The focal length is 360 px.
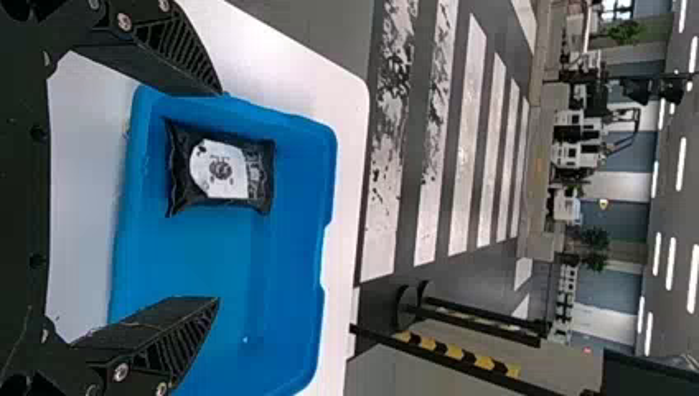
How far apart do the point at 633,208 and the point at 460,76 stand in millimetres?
9438

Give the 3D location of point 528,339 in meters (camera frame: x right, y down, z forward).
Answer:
(1.063, 0.849, 2.111)

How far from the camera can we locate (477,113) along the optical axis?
3636 mm

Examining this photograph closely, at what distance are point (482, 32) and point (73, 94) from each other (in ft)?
12.889

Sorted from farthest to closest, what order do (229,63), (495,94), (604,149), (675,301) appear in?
(604,149), (675,301), (495,94), (229,63)

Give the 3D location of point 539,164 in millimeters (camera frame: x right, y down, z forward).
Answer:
(3475, -596, 6495)

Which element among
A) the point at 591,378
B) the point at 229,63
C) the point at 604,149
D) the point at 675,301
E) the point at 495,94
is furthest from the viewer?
the point at 604,149

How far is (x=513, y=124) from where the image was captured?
16.620 feet

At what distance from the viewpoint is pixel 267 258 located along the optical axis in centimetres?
45.5

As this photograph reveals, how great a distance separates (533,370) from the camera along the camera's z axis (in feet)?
7.101

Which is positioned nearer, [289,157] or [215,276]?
[215,276]

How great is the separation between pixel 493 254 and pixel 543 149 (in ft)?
9.641

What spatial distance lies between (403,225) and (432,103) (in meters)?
0.968

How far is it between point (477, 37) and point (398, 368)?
9.981 ft

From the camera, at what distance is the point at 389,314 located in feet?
7.945

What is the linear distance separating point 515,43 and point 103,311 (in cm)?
552.3

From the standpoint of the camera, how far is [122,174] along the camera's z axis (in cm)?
30.7

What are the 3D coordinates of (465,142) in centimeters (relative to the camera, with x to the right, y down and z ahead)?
(111.3, -52.0, 342.7)

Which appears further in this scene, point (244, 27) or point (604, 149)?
point (604, 149)

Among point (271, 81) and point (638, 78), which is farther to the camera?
point (638, 78)

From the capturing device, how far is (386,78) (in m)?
2.129

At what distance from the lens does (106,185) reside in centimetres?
29.9

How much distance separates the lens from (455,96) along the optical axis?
3098 mm
